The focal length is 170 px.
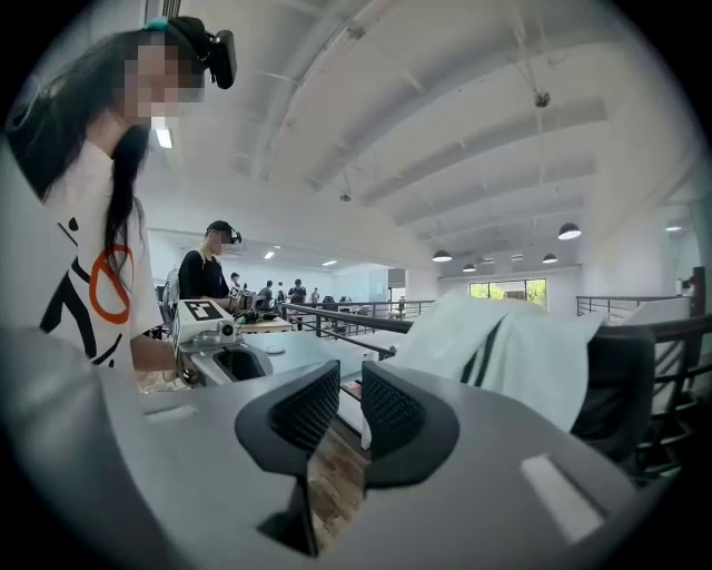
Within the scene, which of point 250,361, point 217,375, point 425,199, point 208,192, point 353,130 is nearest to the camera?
point 217,375

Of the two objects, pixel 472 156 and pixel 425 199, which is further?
pixel 425 199

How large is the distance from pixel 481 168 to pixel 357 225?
133.67 inches

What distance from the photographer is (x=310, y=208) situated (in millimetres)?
4000

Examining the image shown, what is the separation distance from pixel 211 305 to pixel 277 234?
12.939ft

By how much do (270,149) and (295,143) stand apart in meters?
0.48

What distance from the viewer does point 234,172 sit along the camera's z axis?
286.2cm

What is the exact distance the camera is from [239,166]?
2733 mm

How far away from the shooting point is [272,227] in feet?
11.97

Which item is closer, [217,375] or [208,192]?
[217,375]

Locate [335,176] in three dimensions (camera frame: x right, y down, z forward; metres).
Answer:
(-0.265, -2.332, 3.339)

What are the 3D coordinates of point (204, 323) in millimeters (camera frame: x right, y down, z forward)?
(-217, 64, 203)

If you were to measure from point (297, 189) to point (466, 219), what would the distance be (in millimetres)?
5145

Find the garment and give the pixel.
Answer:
[512,350]

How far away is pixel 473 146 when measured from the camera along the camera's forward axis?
6.847ft

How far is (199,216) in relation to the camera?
9.174ft

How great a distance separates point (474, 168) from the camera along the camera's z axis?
8.560 ft

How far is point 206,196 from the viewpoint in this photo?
2790 mm
